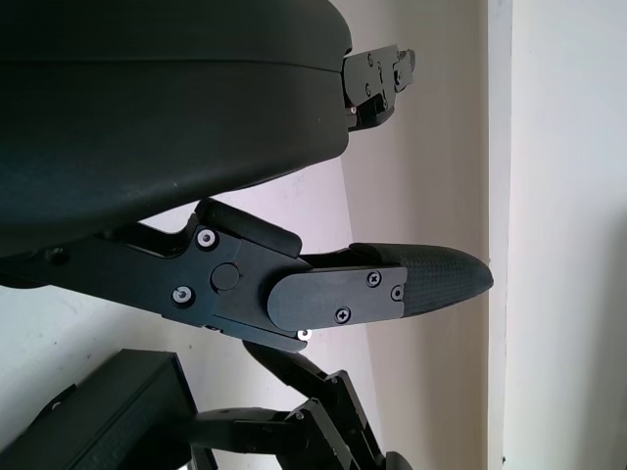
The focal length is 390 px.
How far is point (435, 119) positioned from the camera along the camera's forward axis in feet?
1.454

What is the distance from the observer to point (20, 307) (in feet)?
0.472

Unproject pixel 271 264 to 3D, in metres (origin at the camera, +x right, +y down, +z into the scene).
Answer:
(-0.009, 0.007, 0.083)

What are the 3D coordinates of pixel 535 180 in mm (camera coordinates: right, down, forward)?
(272, -62, 466)

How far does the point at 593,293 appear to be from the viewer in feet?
1.683

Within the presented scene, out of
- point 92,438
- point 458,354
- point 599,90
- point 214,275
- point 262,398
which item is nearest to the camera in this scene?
point 214,275

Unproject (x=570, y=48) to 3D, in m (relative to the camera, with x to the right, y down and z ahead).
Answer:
(0.273, -0.194, 0.403)

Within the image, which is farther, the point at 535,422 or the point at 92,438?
the point at 535,422

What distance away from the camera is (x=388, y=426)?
2.243 ft

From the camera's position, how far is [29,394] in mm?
147

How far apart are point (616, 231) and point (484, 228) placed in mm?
160

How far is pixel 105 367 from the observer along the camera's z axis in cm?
17.0

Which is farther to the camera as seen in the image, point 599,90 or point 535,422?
point 535,422

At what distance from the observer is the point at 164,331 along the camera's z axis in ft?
0.682

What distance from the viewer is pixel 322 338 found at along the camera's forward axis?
16.19 inches

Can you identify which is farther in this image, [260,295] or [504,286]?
[504,286]

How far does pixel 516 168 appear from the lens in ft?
1.524

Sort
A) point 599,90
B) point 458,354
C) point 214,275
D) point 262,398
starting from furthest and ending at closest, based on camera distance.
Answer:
point 458,354, point 599,90, point 262,398, point 214,275

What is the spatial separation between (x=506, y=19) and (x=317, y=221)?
0.276m

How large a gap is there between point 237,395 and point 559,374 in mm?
539

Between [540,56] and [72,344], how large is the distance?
0.490 meters

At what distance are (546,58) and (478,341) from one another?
37.6 cm

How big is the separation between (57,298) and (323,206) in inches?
11.84
